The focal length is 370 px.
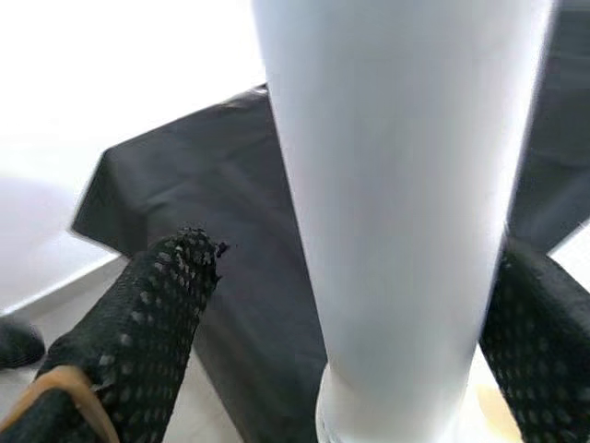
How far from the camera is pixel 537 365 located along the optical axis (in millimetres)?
63

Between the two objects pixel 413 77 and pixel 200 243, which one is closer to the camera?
pixel 413 77

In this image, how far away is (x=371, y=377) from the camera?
74mm

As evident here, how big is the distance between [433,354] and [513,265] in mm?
23

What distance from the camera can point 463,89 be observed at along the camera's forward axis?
0.136 ft

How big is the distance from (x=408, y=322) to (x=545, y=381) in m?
0.03

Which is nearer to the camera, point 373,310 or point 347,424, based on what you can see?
point 373,310

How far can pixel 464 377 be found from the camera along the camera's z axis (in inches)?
3.08

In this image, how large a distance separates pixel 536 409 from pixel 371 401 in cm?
3.0

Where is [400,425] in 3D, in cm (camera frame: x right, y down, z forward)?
(2.3, 4.6, 8.2)

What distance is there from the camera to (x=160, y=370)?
0.06 meters

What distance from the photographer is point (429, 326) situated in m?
0.06

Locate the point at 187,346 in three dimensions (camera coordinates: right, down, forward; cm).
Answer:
(-2.1, 2.6, 7.5)

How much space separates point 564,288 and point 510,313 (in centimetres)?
1.0

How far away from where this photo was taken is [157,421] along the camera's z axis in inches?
2.49

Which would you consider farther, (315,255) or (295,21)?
(315,255)

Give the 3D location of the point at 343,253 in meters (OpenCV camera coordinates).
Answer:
(0.008, 0.006, 0.058)

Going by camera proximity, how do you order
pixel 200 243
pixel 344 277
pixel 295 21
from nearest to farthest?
pixel 295 21
pixel 344 277
pixel 200 243

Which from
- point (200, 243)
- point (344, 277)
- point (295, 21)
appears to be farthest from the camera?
point (200, 243)

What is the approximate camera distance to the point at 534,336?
64 millimetres

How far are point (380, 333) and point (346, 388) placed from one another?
0.080ft

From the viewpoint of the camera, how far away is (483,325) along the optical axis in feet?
0.25
